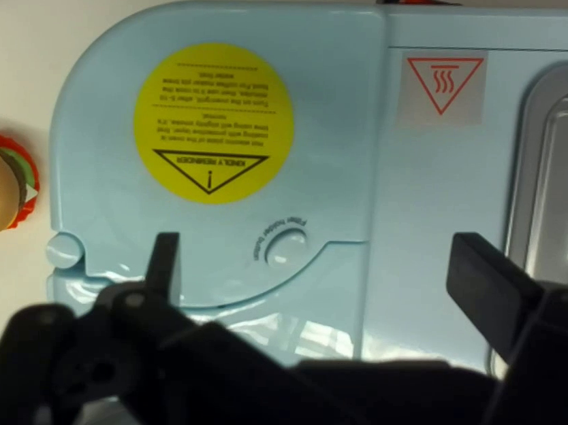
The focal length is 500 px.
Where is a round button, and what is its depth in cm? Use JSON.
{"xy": [287, 246], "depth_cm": 21.3}
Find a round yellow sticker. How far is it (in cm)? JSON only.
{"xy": [212, 108], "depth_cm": 20.2}
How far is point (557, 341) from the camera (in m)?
0.09
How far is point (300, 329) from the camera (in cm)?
22.3
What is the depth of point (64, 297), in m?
0.22
